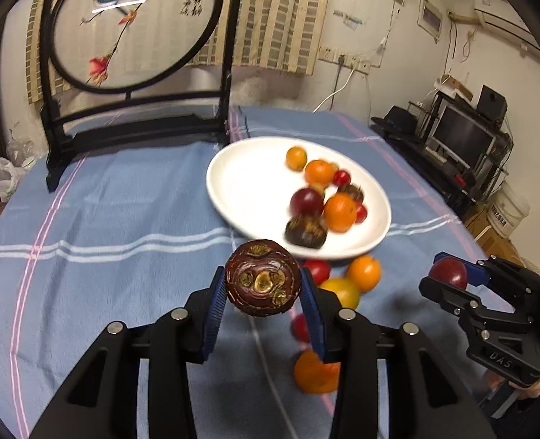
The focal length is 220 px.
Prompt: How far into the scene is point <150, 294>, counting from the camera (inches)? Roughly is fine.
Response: Point <150, 294> sits about 7 in away.

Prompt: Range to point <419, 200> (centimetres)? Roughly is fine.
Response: Point <419, 200> sits about 36 cm away.

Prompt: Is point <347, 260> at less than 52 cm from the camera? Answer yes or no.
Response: yes

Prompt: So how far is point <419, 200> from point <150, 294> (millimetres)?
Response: Close to 461 mm.

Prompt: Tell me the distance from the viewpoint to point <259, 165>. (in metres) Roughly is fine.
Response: Approximately 0.34 m.

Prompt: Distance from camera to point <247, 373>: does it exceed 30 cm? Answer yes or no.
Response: no

